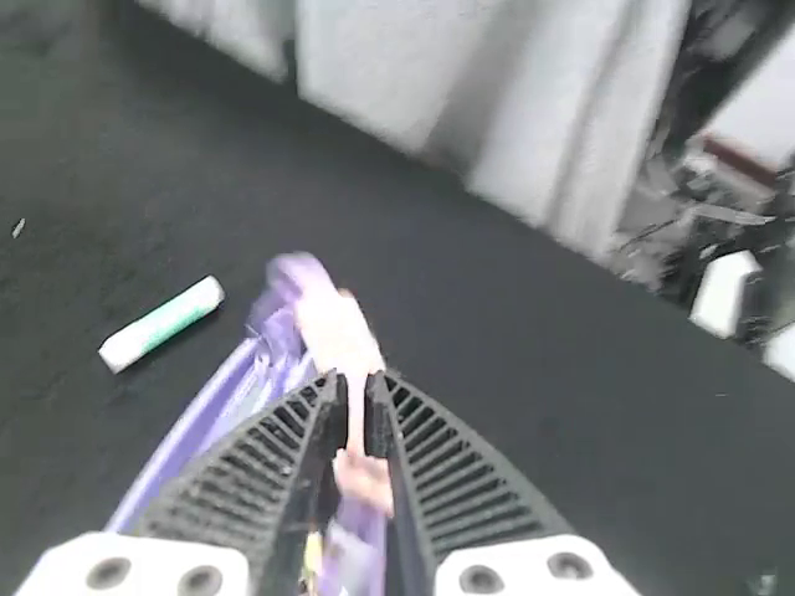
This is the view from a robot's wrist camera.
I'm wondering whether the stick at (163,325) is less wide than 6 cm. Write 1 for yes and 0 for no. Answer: 1
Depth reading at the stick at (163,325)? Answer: 40.7 cm
